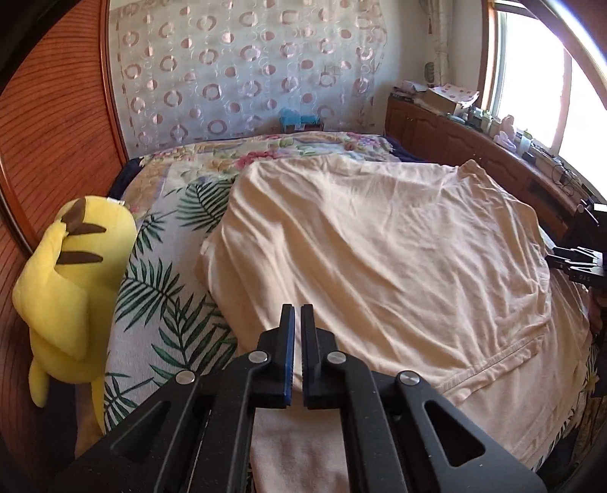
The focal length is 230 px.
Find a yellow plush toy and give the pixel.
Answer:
(72, 288)

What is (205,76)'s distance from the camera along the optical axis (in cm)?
128.1

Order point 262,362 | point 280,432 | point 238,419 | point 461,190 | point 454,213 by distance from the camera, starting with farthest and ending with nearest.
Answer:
1. point 461,190
2. point 454,213
3. point 280,432
4. point 262,362
5. point 238,419

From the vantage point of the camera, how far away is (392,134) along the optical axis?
186.2cm

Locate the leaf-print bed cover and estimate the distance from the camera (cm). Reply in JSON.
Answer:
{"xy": [167, 288], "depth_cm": 18.0}

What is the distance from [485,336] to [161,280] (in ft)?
0.946

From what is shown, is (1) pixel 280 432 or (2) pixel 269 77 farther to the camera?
(2) pixel 269 77

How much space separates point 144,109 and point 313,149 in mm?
1462

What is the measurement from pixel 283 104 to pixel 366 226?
1.846 metres

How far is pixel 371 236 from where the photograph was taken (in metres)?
0.221

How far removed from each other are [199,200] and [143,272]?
0.122 meters

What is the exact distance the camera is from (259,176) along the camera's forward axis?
267 millimetres

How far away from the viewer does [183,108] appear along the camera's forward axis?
140.9 centimetres

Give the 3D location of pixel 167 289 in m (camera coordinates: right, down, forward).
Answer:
(-0.112, 0.030, 0.180)

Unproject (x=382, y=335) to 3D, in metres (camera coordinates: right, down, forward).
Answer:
(0.057, 0.053, 0.144)

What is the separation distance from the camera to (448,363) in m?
0.129

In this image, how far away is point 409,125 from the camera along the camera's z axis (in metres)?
1.598

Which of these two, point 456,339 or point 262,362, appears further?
point 456,339

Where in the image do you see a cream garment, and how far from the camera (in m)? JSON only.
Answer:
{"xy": [379, 258], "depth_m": 0.202}

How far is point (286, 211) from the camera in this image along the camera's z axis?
8.39 inches
